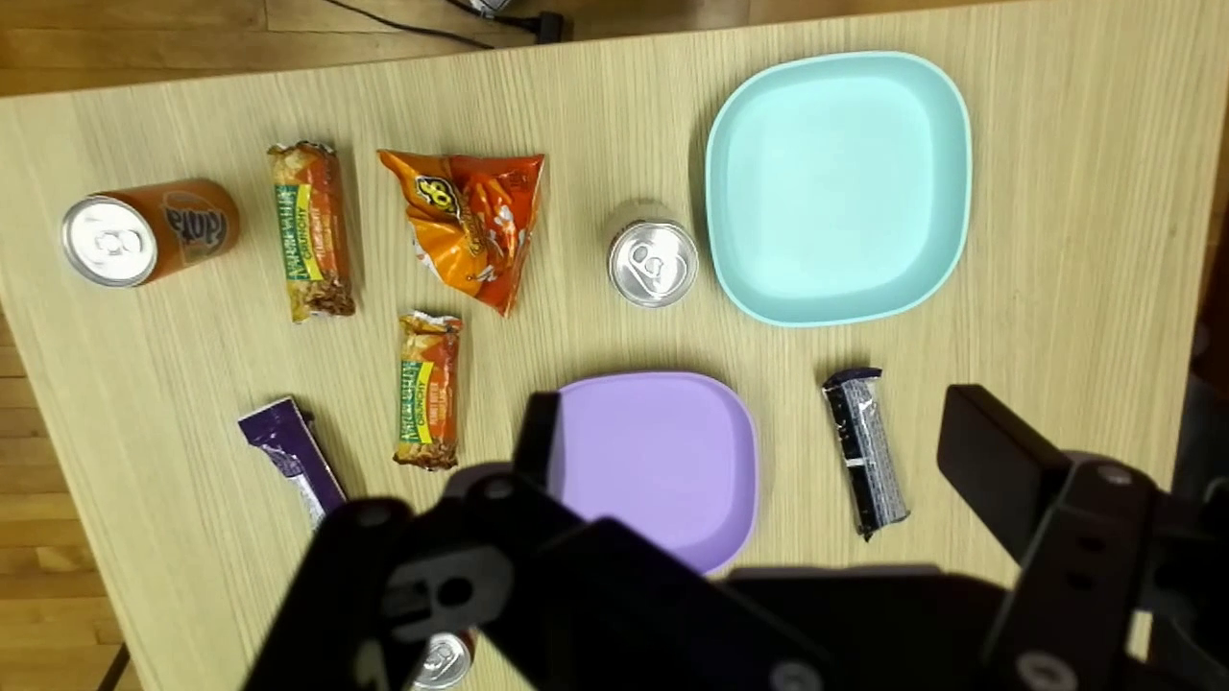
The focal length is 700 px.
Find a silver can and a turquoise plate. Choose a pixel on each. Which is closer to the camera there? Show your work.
Silver can: pixel (654, 262), depth ≈ 42.2 cm
Turquoise plate: pixel (840, 188), depth ≈ 51.9 cm
Comparison: 42.2 < 51.9
Closer to the camera: silver can
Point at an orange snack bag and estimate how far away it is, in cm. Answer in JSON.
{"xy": [476, 223], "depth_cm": 45.8}
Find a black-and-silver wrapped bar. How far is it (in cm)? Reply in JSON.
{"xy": [865, 455], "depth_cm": 57.1}
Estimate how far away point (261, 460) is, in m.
0.559
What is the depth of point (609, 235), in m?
0.525
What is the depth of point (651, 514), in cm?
59.1
